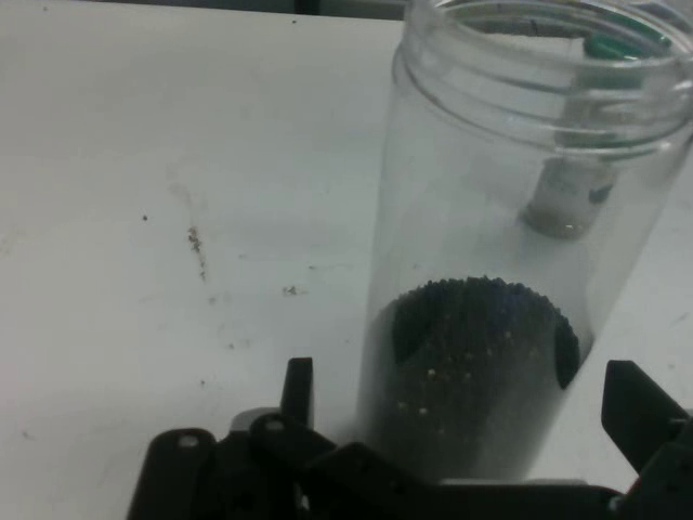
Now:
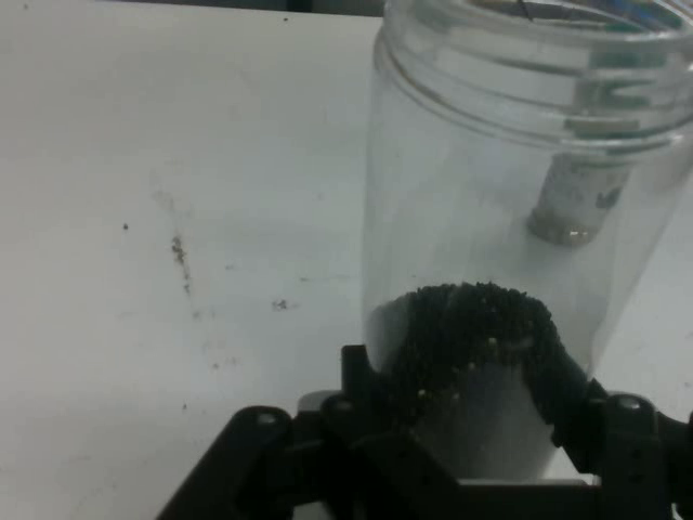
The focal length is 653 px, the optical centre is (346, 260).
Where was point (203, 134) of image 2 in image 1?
[216, 132]
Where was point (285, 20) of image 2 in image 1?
[293, 22]
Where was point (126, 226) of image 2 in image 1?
[145, 217]
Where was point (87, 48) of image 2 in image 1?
[105, 49]
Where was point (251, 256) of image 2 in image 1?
[263, 246]
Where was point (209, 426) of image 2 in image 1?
[224, 402]
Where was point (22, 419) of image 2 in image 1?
[50, 394]
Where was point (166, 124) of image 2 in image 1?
[181, 121]
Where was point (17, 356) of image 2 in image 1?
[45, 337]
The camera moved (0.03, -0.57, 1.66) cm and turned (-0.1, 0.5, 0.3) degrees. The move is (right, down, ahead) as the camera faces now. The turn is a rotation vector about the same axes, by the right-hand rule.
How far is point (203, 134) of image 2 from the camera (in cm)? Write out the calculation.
Match in image 1: (216, 132)
Lens distortion: small
With the camera's turn undone = (216, 132) rotated by (0.1, -0.5, -0.3) degrees = (209, 131)
Parallax in x = 209 − 203 = 6 px, too small to triangulate
Depth by eye ≈ 38.2 cm
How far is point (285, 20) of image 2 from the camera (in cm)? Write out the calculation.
Match in image 1: (293, 22)
Lens distortion: small
With the camera's turn undone = (293, 22) rotated by (0.1, -0.5, -0.3) degrees = (286, 21)
Parallax in x = 286 − 285 = 1 px, too small to triangulate
Depth by eye ≈ 49.9 cm
